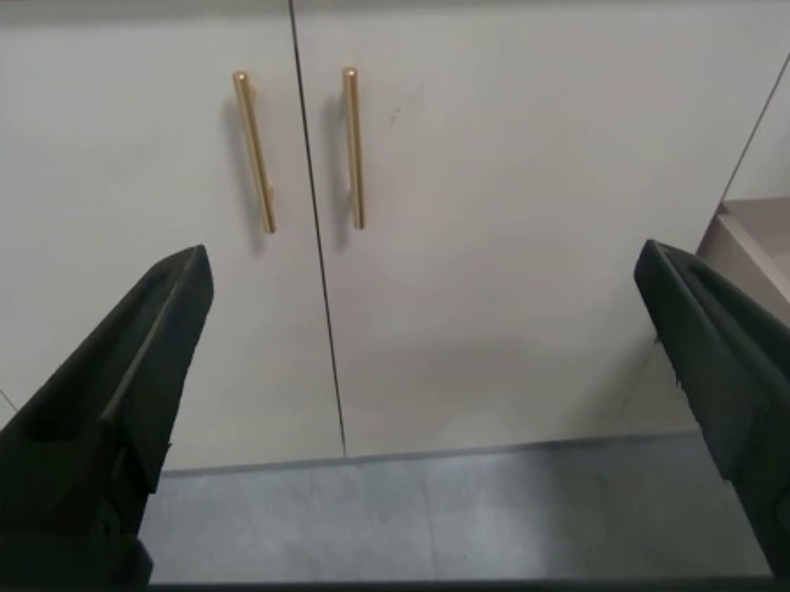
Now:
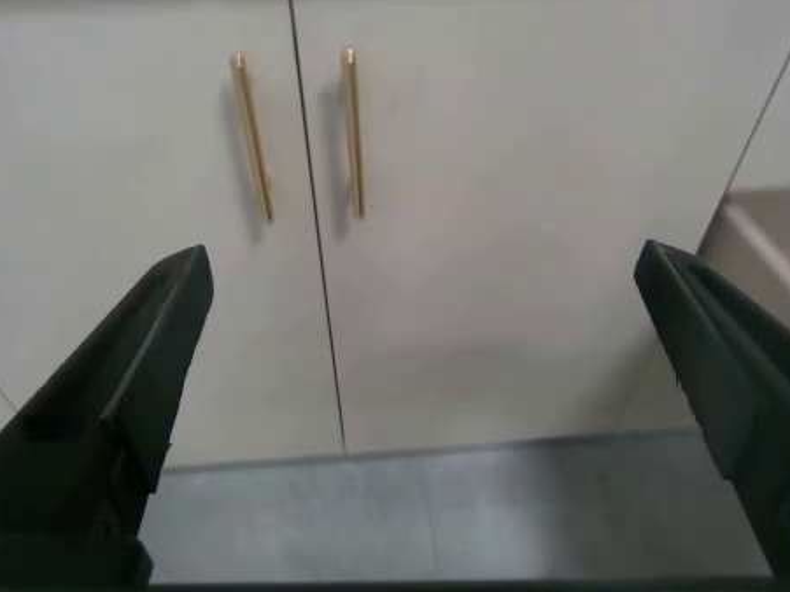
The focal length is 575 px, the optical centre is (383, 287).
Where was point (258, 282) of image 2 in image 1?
[259, 290]
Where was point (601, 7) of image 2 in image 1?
[598, 22]
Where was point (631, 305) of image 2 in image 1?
[630, 307]
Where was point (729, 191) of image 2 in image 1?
[725, 199]
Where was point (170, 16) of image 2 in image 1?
[174, 32]
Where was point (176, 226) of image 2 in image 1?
[175, 228]
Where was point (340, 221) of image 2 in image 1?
[341, 230]
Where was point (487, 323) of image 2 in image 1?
[486, 329]
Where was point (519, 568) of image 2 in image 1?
[518, 569]
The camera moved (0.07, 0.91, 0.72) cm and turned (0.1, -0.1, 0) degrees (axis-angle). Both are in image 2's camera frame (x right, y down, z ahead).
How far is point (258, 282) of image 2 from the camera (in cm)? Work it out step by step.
Match in image 1: (259, 290)
Lens distortion: small
Without the rotation = (259, 290) rotated by (-0.1, 0.1, 0) degrees = (260, 291)
Parallax in y = 291 - 282 = 9 px, too small to triangulate
Depth by eye ~ 58.2 cm
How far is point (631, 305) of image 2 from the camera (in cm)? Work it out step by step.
Match in image 1: (630, 307)
Lens distortion: small
Without the rotation = (630, 307) rotated by (-0.1, 0.1, 0) degrees = (631, 308)
Parallax in y = 308 - 305 = 3 px, too small to triangulate
Depth by eye ~ 67.1 cm
